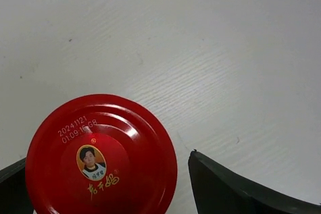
From the viewpoint of this photo, the lid located at x=109, y=157 is 11.2 cm away.
